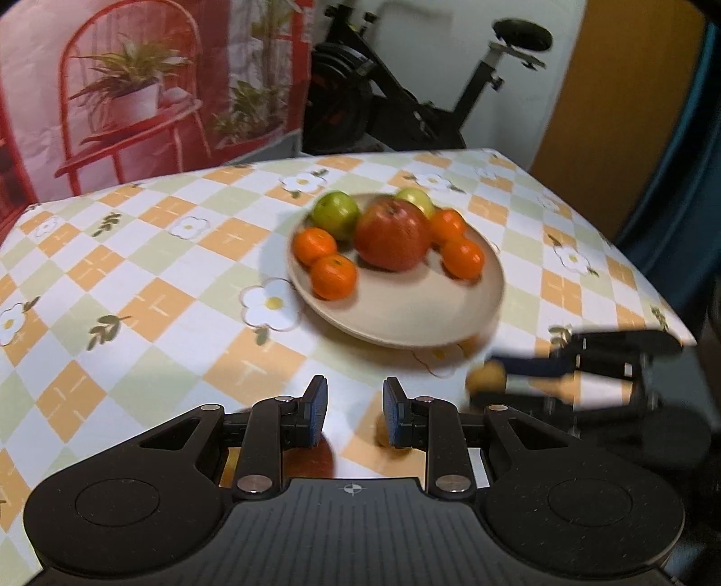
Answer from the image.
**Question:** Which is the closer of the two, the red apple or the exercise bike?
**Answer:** The red apple is nearer.

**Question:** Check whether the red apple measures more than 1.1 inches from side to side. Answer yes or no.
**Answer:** yes

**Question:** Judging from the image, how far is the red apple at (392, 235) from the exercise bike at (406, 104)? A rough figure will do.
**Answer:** My estimate is 38 inches.

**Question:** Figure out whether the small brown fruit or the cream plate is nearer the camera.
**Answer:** The small brown fruit.

